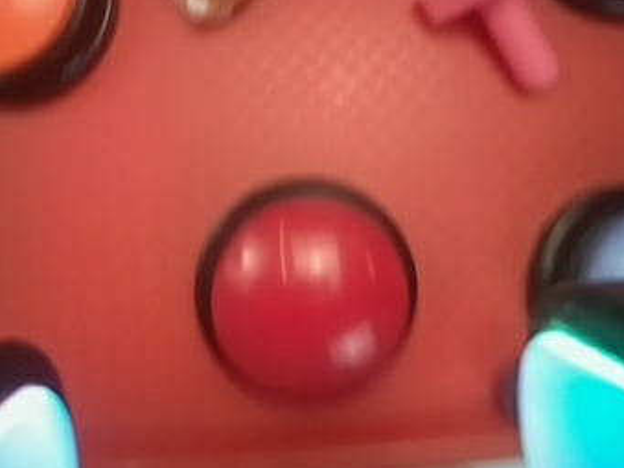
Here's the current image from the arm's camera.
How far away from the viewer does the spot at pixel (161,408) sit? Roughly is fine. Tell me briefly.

About 25 cm from the camera.

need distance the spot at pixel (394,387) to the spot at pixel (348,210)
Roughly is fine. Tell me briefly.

It comes to 8 cm.

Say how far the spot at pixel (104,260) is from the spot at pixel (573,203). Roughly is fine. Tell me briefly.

About 20 cm, straight-line.

